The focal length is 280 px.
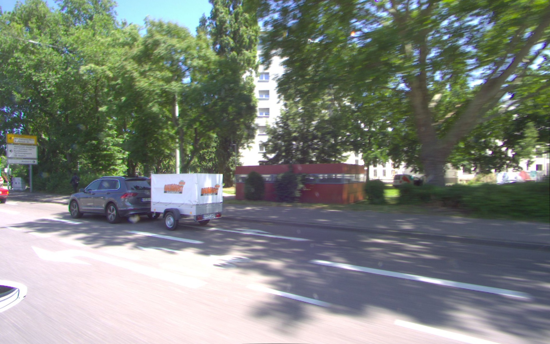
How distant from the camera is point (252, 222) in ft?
33.4

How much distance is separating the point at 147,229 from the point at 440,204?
426 inches

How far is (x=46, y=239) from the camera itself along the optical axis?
7.12m

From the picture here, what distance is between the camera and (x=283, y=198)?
16.1 meters

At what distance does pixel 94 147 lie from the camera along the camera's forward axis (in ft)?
78.1

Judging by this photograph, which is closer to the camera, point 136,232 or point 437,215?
point 136,232

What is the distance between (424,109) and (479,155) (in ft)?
92.2

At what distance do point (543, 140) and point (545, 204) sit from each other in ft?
79.0

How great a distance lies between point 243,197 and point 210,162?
5544 cm

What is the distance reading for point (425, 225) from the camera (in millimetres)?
8420

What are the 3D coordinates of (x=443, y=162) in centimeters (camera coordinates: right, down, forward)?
(745, -65, 1250)

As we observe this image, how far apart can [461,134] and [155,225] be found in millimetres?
12451

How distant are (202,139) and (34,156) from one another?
19.0m

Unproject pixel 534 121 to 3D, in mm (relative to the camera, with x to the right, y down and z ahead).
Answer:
(24292, -5068, 26405)

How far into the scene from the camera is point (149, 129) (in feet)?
66.1

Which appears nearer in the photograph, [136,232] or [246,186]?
[136,232]

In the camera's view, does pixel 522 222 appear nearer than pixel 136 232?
No

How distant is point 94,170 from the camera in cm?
2552

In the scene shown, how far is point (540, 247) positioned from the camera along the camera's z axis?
20.0 feet

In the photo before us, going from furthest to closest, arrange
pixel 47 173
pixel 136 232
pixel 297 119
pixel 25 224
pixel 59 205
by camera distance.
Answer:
pixel 47 173 → pixel 297 119 → pixel 59 205 → pixel 25 224 → pixel 136 232

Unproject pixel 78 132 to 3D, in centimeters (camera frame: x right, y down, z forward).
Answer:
(-1740, -379, 2491)

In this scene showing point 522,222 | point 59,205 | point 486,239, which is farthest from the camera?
point 59,205

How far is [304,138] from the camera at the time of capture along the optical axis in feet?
79.4
